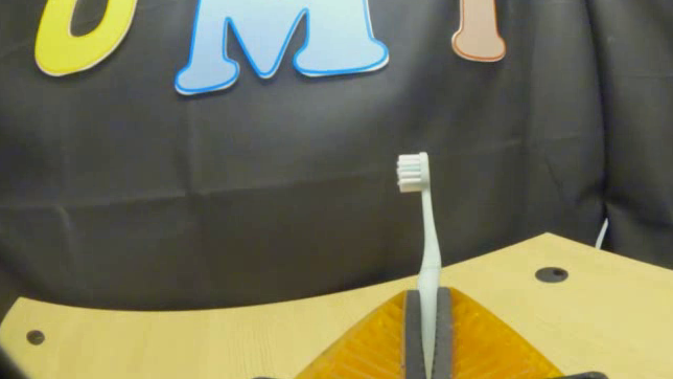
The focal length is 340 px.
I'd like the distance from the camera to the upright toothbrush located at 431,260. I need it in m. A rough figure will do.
The upright toothbrush located at 431,260 appears at a camera distance of 0.15 m.
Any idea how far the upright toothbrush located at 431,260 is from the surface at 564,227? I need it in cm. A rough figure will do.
The upright toothbrush located at 431,260 and the surface at 564,227 are 84 cm apart.
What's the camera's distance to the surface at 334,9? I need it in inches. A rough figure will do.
The surface at 334,9 appears at a camera distance of 24 in.
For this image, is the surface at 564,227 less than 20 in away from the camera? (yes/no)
No.
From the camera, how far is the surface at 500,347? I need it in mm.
Looking through the camera, the surface at 500,347 is about 82 mm away.
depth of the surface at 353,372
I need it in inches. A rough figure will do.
From where the picture was taken, the surface at 353,372 is about 3 in away.
